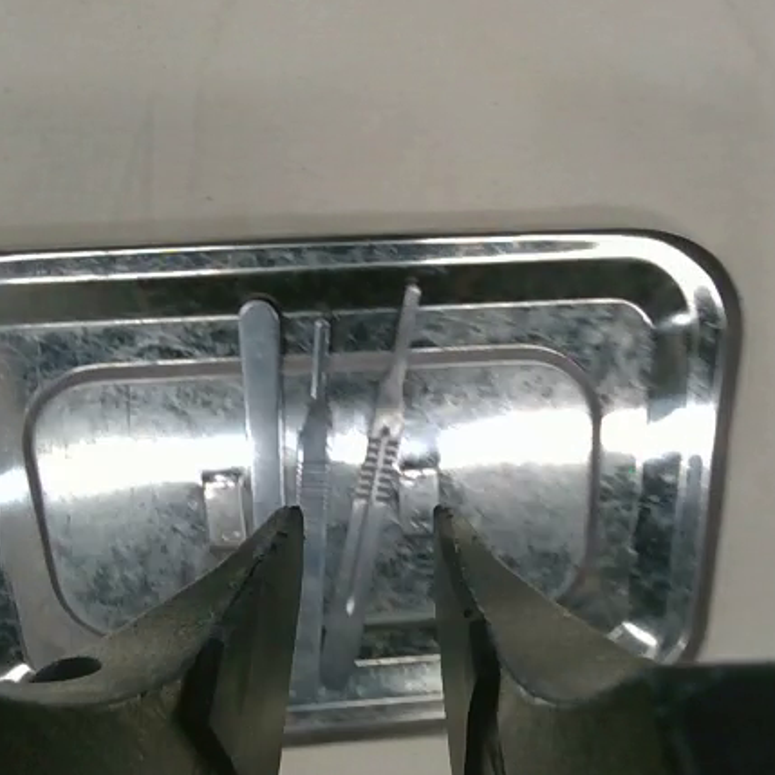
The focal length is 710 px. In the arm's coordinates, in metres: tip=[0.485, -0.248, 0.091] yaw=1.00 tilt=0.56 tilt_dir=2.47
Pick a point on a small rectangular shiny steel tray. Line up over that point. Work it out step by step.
Small rectangular shiny steel tray: at (49, 403)
Going straight down, the gripper lands at: (364, 424)
Gap right in the picture ≈ -0.090 m
Gap up in the picture ≈ 0.007 m
Picture right, in the arm's axes = (cos(yaw), sin(yaw)) = (cos(1.00), sin(1.00)) = (0.540, 0.841)
Picture up, in the arm's axes = (-sin(yaw), cos(yaw)) = (-0.841, 0.540)
Move = gap right · picture right + gap up · picture up = -0.090 · (0.540, 0.841) + 0.007 · (-0.841, 0.540) = (-0.054, -0.072) m
Goal = tip + move = (0.485, -0.248) + (-0.054, -0.072) = (0.431, -0.320) m
Length of the move = √((-0.054)² + (-0.072)²) = 0.090 m
Already lined up (within 0.02 m)? 0.090 ≥ 0.02, so no
